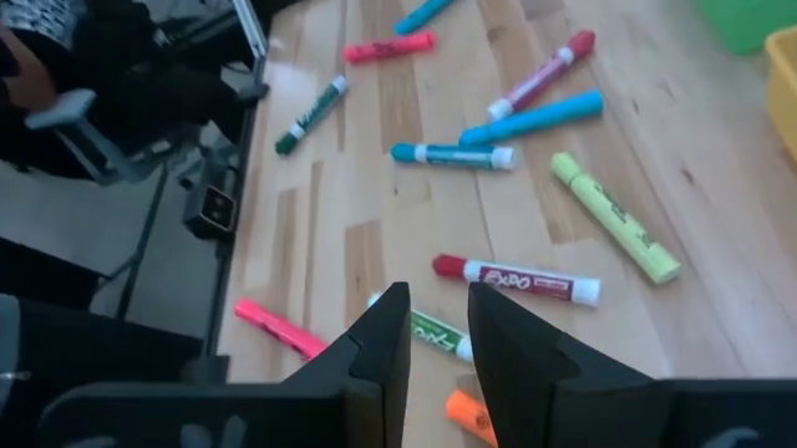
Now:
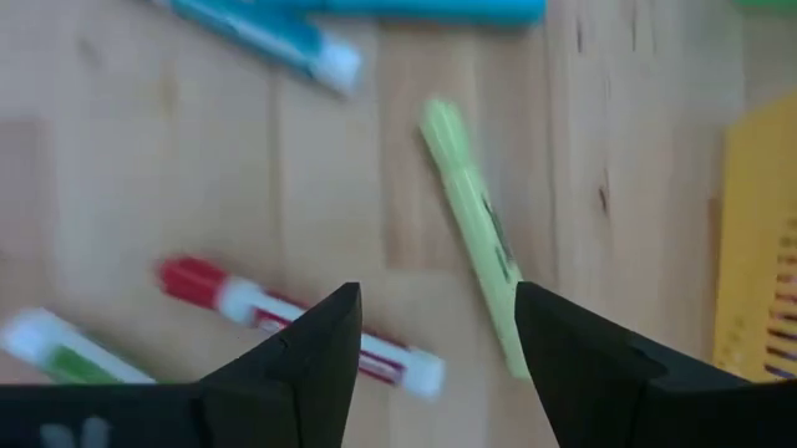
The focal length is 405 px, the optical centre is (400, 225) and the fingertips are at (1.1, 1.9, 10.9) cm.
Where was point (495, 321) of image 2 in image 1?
[630, 253]
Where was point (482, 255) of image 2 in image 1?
[605, 215]
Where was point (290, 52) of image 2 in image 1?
[479, 157]
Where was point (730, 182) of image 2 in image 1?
[782, 136]
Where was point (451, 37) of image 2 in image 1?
[560, 132]
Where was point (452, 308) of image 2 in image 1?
[599, 254]
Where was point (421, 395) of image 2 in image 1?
[587, 300]
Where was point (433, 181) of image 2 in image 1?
[567, 194]
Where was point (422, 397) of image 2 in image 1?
[589, 302]
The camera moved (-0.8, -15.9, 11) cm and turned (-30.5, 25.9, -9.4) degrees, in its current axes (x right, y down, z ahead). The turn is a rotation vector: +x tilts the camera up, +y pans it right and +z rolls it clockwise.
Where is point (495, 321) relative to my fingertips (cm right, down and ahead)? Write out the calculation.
Same point in image 1: (630, 253)
Lens distortion: small
With the camera's turn undone = (630, 253) rotated by (30.5, -25.9, 9.4) degrees = (444, 55)
Disparity in y = 55 - 321 = -266 px
Pixels from centre = 55 - 225 = -170 px
Depth = (focal length * move down - pixels from centre * move ahead) / disparity = (405 * (-15.9) - (-170) * 11) / (-266) = (-6439.5 - (-1870)) / (-266) = -4569.5 / (-266) = 17.2 cm
Right of the camera = (x - centre x) * depth / focal length = (495 - 400) * 17.2 / 405 = 4.0 cm
Down from the camera = (y - centre y) * depth / focal length = (321 - 225) * 17.2 / 405 = 4.1 cm
From the fingertips = (right, down, depth) - fingertips = (4.0, 4.1, 17.2) - (1.1, 1.9, 10.9) = (2.9, 2.2, 6.3) cm
If I closed now, would that point be between the fingertips? no
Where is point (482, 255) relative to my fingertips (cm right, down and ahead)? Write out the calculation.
Same point in image 1: (605, 215)
Lens distortion: small
With the camera's turn undone = (605, 215) rotated by (30.5, -25.9, 9.4) degrees = (435, 9)
Disparity in y = 9 - 255 = -246 px
Pixels from centre = 9 - 225 = -216 px
Depth = (focal length * move down - pixels from centre * move ahead) / disparity = (405 * (-15.9) - (-216) * 11) / (-246) = (-6439.5 - (-2376)) / (-246) = -4063.5 / (-246) = 16.5 cm
Right of the camera = (x - centre x) * depth / focal length = (482 - 400) * 16.5 / 405 = 3.3 cm
Down from the camera = (y - centre y) * depth / focal length = (255 - 225) * 16.5 / 405 = 1.2 cm
From the fingertips = (right, down, depth) - fingertips = (3.3, 1.2, 16.5) - (1.1, 1.9, 10.9) = (2.2, -0.7, 5.6) cm
If I closed now, would that point be between the fingertips? no
